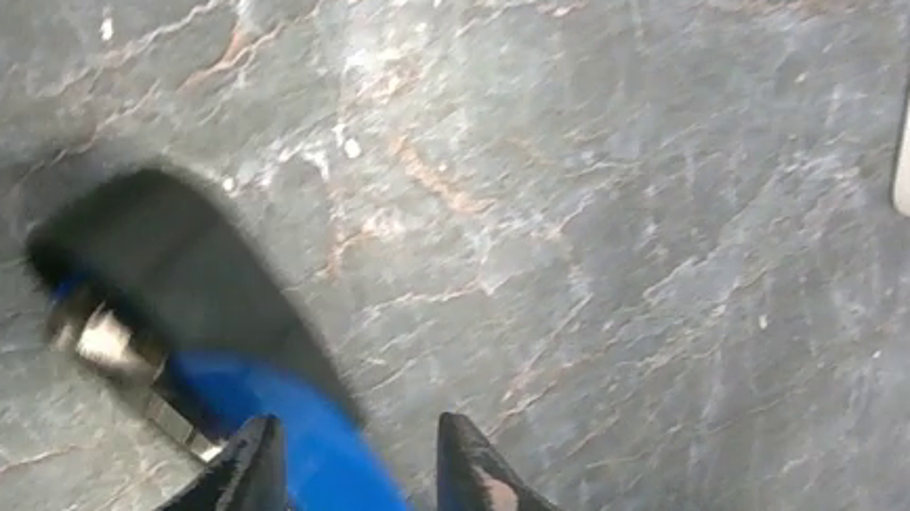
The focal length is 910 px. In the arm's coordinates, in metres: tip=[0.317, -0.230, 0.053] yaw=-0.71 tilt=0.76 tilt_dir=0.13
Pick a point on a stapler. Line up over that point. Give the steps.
Stapler: at (179, 318)
Where the gripper would land: (284, 380)
Gap right in the picture: about -0.019 m
Gap up in the picture: about 0.016 m
Picture right, in the arm's axes = (cos(yaw), sin(yaw)) = (cos(-0.71), sin(-0.71)) = (0.758, -0.652)
Picture up, in the arm's axes = (-sin(yaw), cos(yaw)) = (0.652, 0.758)
Move = gap right * picture right + gap up * picture up = -0.019 * (0.758, -0.652) + 0.016 * (0.652, 0.758) = (-0.004, 0.025) m
New position = tip + move = (0.317, -0.230) + (-0.004, 0.025) = (0.313, -0.205) m
Distance to move = sqrt((-0.004)^2 + 0.025^2) = 0.025 m
Lined up before the move (within 0.02 m)? 0.025 >= 0.02, so no
